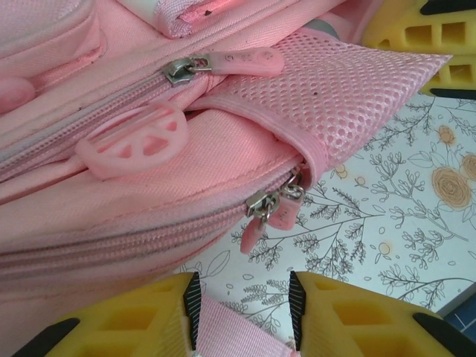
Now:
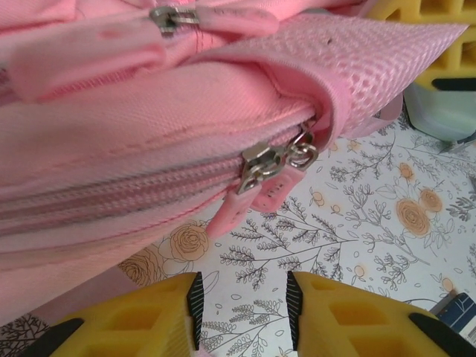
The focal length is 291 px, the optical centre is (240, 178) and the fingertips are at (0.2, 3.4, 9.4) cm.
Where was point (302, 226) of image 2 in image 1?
[321, 201]
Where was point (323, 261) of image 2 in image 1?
[343, 238]
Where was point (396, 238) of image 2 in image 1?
[430, 211]
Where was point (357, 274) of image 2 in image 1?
[381, 251]
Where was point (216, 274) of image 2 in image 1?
[227, 253]
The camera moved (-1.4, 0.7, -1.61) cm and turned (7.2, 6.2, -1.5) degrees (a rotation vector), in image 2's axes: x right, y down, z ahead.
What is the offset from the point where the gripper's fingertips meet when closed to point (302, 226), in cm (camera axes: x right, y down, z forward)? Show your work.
In image 1: (321, 201)
Lens distortion: small
Without the rotation = (321, 201) rotated by (-7.2, -6.2, 1.5) degrees = (288, 239)
Parallax in x = 288 − 302 = -14 px
Pixels from centre = 288 − 240 = 48 px
Depth = (focal length × move right − pixels from centre × move ahead) ÷ parallax = (291 × (-1.4) − 48 × (-1.61)) ÷ (-14) = (-407.4 − (-77.28)) ÷ (-14) = -330.12 ÷ (-14) = 23.6 cm
Right of the camera = (x − centre x) × depth ÷ focal length = (302 − 240) × 23.6 ÷ 291 = 5.0 cm
Down from the camera = (y − centre y) × depth ÷ focal length = (226 − 178) × 23.6 ÷ 291 = 3.9 cm
Offset = (right, down, depth) − fingertips = (5.0, 3.9, 23.6) − (0.2, 3.4, 9.4) = (4.8, 0.5, 14.2) cm
Would the fingertips close on that exact spot? no
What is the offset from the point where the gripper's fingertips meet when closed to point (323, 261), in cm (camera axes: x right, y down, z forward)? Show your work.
In image 1: (343, 238)
Lens distortion: small
Without the rotation = (343, 238) rotated by (-7.2, -6.2, 1.5) degrees = (310, 277)
Parallax in y = 277 − 261 = 16 px
Pixels from centre = 277 − 178 = 99 px
Depth = (focal length × move down − pixels from centre × move ahead) ÷ parallax = (291 × 0.7 − 99 × (-1.61)) ÷ 16 = (203.7 − (-159.39)) ÷ 16 = 363.09 ÷ 16 = 22.7 cm
Right of the camera = (x − centre x) × depth ÷ focal length = (323 − 240) × 22.7 ÷ 291 = 6.5 cm
Down from the camera = (y − centre y) × depth ÷ focal length = (261 − 178) × 22.7 ÷ 291 = 6.5 cm
Offset = (right, down, depth) − fingertips = (6.5, 6.5, 22.7) − (0.2, 3.4, 9.4) = (6.3, 3.1, 13.3) cm
Would the fingertips close on that exact spot? no
